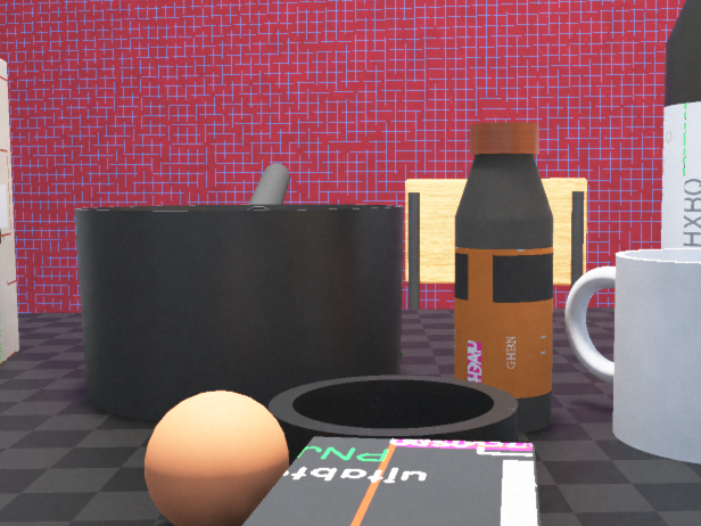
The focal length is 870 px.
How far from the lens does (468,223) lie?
1.209 ft

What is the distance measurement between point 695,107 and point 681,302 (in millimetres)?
182

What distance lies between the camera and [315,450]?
25.5cm

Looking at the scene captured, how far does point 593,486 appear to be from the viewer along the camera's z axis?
299 mm

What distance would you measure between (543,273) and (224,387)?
0.149 metres

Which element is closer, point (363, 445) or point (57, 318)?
point (363, 445)

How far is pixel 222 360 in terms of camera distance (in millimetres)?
388

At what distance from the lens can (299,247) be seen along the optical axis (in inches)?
15.35

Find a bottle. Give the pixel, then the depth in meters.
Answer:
(505, 271), 0.362 meters

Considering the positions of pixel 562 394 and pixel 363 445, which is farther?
pixel 562 394

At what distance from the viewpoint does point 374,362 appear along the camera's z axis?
0.424 metres

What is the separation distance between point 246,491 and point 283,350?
146 mm

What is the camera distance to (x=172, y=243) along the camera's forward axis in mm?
386

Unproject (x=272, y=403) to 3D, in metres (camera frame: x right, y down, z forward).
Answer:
(-0.029, 0.053, 0.328)

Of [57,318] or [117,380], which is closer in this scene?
[117,380]

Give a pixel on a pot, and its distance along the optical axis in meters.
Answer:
(236, 297), 0.386 meters

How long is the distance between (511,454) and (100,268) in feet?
0.770

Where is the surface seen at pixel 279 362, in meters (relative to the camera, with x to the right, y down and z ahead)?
(-0.032, 0.045, 0.392)

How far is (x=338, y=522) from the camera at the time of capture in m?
0.199
